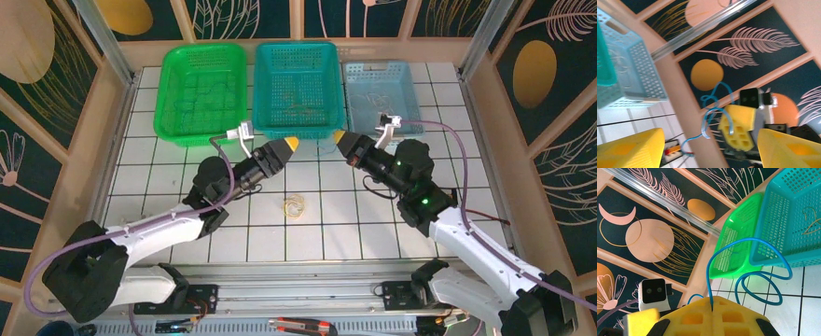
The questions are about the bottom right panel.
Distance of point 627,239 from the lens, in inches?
28.1 in.

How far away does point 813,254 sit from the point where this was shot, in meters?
0.234 m.

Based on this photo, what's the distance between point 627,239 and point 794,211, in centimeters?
76.0 cm.

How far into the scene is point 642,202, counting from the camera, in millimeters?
783 mm.

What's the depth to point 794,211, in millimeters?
461 mm.

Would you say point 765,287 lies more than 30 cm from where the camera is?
Yep.

